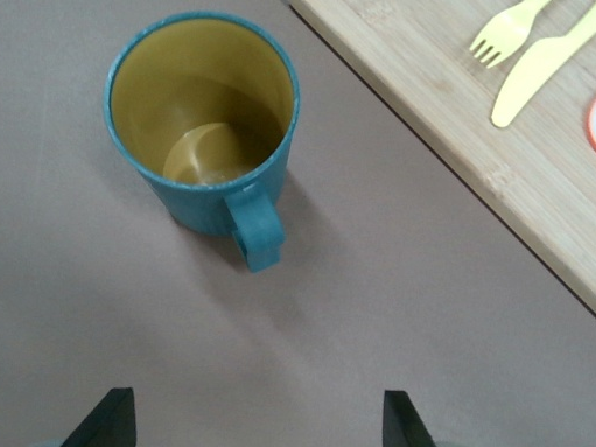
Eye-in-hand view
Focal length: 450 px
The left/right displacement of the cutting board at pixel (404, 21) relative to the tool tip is 8.7 cm to the right.
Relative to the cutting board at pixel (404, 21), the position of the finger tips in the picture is lower.
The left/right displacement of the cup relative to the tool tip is 3.9 cm to the left.
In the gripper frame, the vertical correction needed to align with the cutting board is 19.8 cm up.
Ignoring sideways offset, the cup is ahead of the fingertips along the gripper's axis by 11.2 cm.
